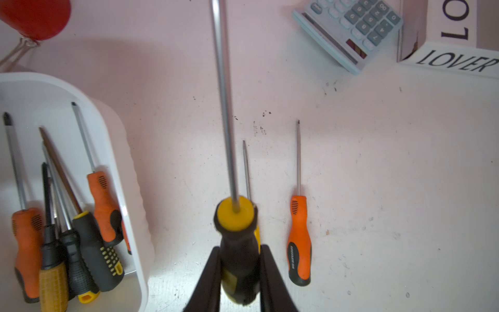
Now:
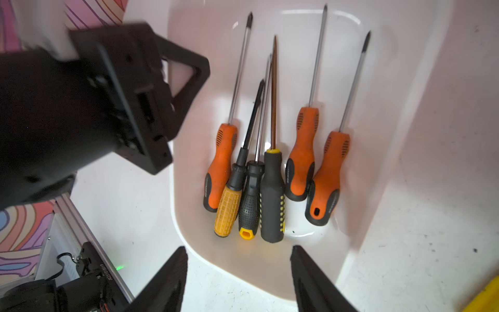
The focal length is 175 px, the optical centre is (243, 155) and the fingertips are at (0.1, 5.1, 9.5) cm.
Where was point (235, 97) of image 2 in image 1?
[19, 184]
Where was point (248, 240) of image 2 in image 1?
[91, 301]
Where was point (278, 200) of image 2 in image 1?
[100, 253]
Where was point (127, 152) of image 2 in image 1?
out of view
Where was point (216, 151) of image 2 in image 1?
[18, 241]
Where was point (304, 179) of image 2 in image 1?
[109, 226]
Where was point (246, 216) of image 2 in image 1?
[78, 282]
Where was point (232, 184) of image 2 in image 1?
[47, 263]
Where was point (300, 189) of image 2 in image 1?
[110, 235]
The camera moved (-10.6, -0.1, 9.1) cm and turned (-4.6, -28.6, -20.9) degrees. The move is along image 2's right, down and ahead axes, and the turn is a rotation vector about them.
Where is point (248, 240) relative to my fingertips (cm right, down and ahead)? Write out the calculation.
Match in image 1: (91, 301)
Lens distortion: small
Without the rotation = (91, 301) rotated by (4.6, 28.6, 20.9) degrees = (181, 214)
Parallax in x = 181 - 248 = -67 px
Pixels from centre = 181 - 243 = -62 px
Depth = (focal length · move right - pixels from centre · move ahead) / parallax = (175 · (-10.6) - (-62) · 9.1) / (-67) = (-1855 - (-564.2)) / (-67) = -1290.8 / (-67) = 19.3 cm
Right of the camera ≈ 0.6 cm
Down from the camera ≈ 8.7 cm
From the fingertips = (right, down, depth) - fingertips = (0.6, 8.7, 19.3) - (0.1, 5.1, 9.5) = (0.5, 3.6, 9.8) cm
Between the fingers? no
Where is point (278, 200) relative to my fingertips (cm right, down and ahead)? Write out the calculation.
Match in image 1: (100, 253)
Lens distortion: small
Without the rotation = (100, 253) rotated by (4.6, 28.6, 20.9) degrees = (195, 186)
Parallax in x = 195 - 278 = -83 px
Pixels from centre = 195 - 243 = -48 px
Depth = (focal length · move right - pixels from centre · move ahead) / parallax = (175 · (-10.6) - (-48) · 9.1) / (-83) = (-1855 - (-436.8)) / (-83) = -1418.2 / (-83) = 17.1 cm
Right of the camera ≈ 3.5 cm
Down from the camera ≈ 4.1 cm
From the fingertips = (right, down, depth) - fingertips = (3.5, 4.1, 17.1) - (0.1, 5.1, 9.5) = (3.4, -1.0, 7.6) cm
Between the fingers? no
